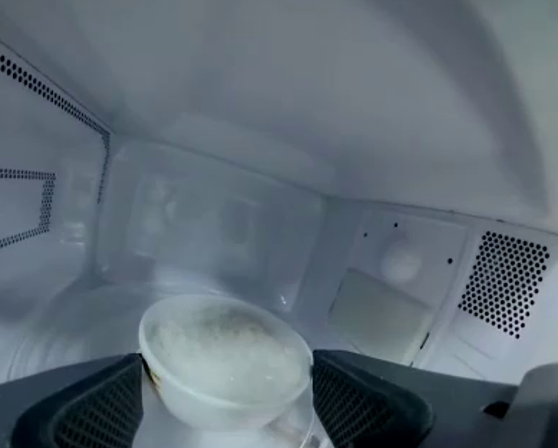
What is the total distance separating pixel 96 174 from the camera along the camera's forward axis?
0.572 feet

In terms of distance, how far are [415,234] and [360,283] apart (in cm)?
7.3

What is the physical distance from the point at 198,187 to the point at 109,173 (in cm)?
10.3

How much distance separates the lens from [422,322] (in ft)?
0.502

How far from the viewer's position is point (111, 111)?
141mm

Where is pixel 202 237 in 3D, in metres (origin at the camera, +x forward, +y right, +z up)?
(0.242, -0.088, -0.015)

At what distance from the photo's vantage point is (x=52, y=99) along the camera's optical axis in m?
0.080

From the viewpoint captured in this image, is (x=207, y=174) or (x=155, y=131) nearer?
(x=155, y=131)

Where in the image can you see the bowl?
(225, 356)

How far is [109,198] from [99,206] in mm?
14

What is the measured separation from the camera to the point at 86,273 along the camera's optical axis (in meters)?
0.169

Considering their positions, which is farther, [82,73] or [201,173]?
[201,173]

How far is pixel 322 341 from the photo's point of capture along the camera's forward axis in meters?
0.236

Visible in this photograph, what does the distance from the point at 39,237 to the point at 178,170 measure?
15.7 cm

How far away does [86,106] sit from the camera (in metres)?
0.118

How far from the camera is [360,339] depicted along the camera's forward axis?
0.645 ft

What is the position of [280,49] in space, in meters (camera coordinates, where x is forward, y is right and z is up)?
(0.082, 0.004, 0.074)

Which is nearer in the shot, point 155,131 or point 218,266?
point 155,131

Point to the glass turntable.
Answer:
[59,320]
